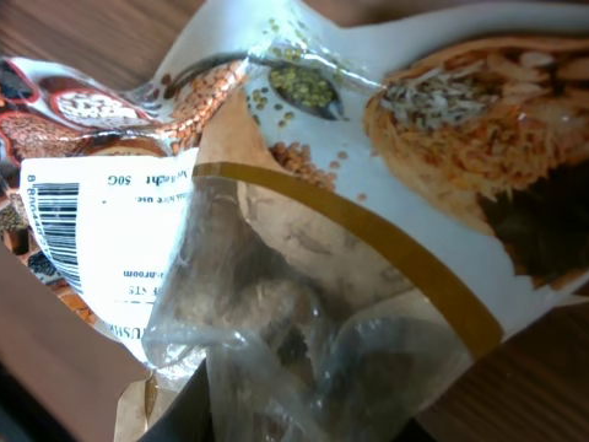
Tell me the distance from the viewpoint to the white label near (54, 227). Report lengths in cm. -> 13.8 cm
Point (26, 371) closer than point (222, 208)? -> no
What's the distance to point (248, 265) from the camera position, in cm? -> 9.6 cm
what is distance of point (502, 190) to the camera
Report lengths in cm. -> 8.2 cm
